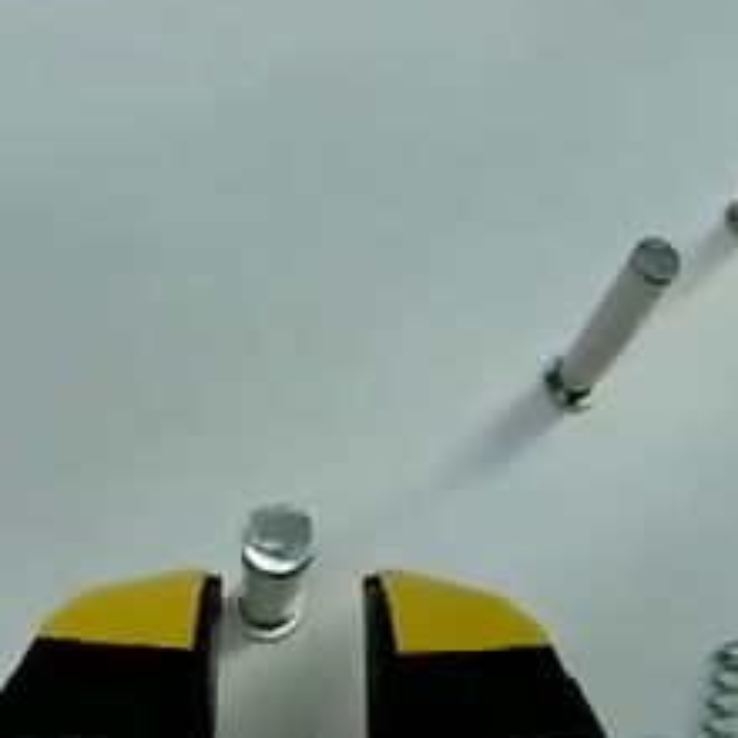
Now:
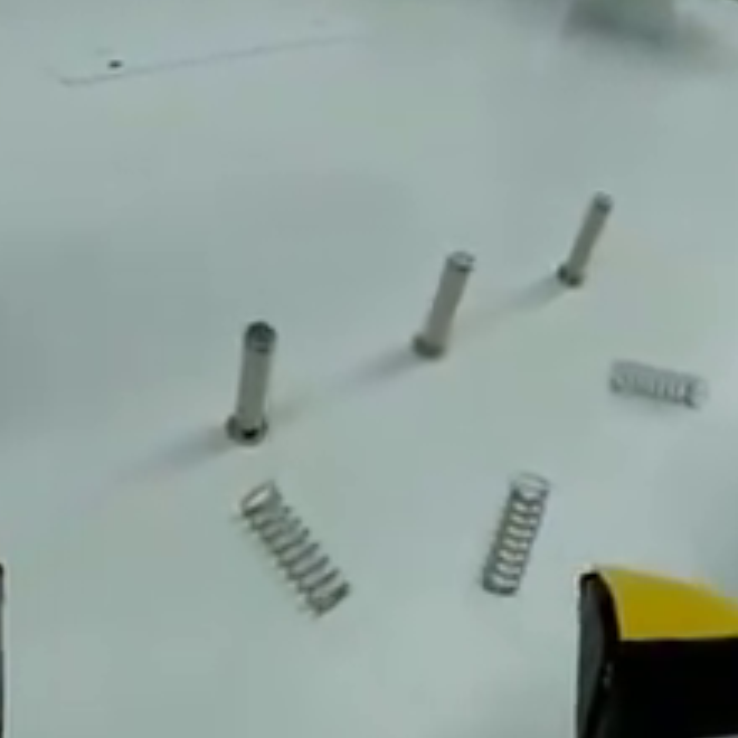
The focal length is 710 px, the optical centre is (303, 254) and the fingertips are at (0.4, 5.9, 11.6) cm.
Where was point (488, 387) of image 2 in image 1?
[665, 431]
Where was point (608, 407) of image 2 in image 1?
out of view
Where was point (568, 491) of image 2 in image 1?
out of view
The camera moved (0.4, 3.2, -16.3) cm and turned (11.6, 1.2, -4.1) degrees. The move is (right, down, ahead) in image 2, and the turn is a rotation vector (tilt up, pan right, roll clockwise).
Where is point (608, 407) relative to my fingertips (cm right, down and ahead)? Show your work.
In image 1: out of view, so can't triangulate
Depth by eye: about 31.9 cm
Right of the camera: about 15.0 cm
Down from the camera: about 7.5 cm
From the fingertips = (right, down, depth) - fingertips = (15.0, 7.5, 31.9) - (0.4, 5.9, 11.6) = (14.6, 1.6, 20.3) cm
Between the fingers? no
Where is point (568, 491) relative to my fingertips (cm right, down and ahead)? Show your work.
In image 1: out of view, so can't triangulate
Depth by eye: about 27.8 cm
Right of the camera: about 11.4 cm
Down from the camera: about 10.2 cm
From the fingertips = (right, down, depth) - fingertips = (11.4, 10.2, 27.8) - (0.4, 5.9, 11.6) = (11.0, 4.3, 16.2) cm
Between the fingers? no
